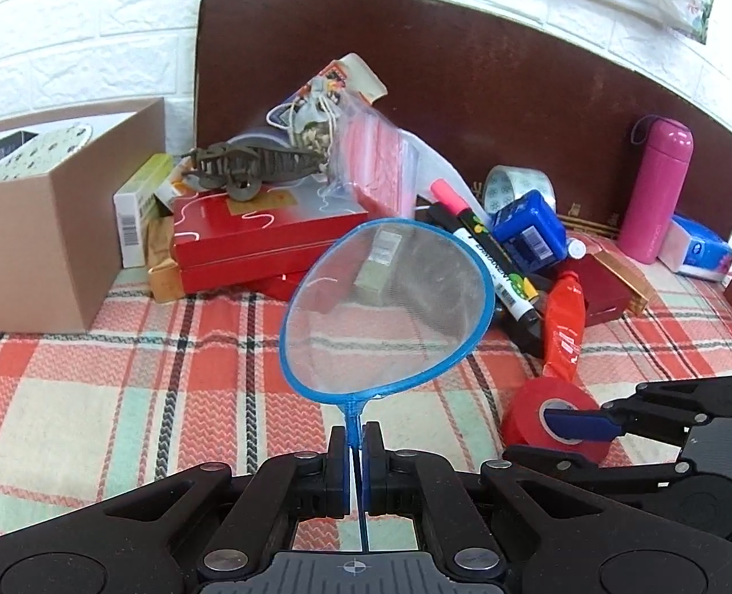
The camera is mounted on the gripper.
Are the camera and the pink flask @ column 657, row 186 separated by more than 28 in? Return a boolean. false
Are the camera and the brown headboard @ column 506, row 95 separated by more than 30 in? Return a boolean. false
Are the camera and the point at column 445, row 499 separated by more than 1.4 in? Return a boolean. true
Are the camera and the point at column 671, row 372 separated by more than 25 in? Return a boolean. false
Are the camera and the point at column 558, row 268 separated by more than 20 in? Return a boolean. false
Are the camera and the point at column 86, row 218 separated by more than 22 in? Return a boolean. false
